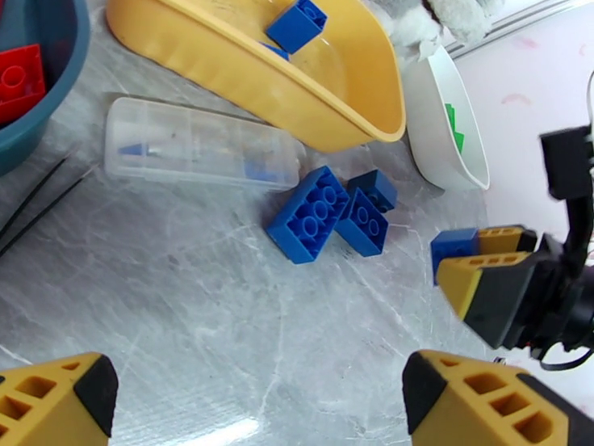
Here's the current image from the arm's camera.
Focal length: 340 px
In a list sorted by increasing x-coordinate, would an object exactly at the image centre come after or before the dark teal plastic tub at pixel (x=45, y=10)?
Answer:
After
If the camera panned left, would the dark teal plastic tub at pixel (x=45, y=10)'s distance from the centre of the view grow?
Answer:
No
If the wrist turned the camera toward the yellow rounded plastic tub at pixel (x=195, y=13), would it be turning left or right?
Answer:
Left
